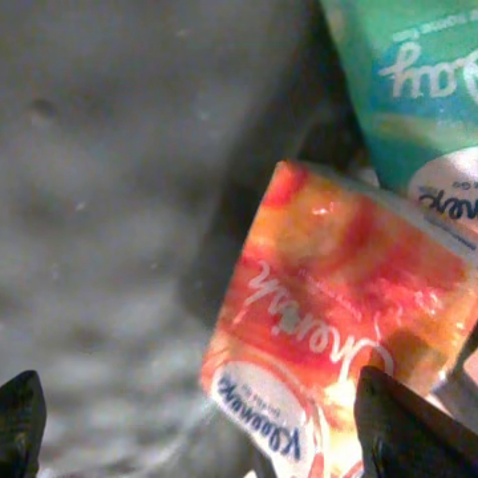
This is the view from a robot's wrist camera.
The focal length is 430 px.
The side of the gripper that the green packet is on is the right.
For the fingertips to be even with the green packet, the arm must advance 2 cm.
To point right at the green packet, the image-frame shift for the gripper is up.
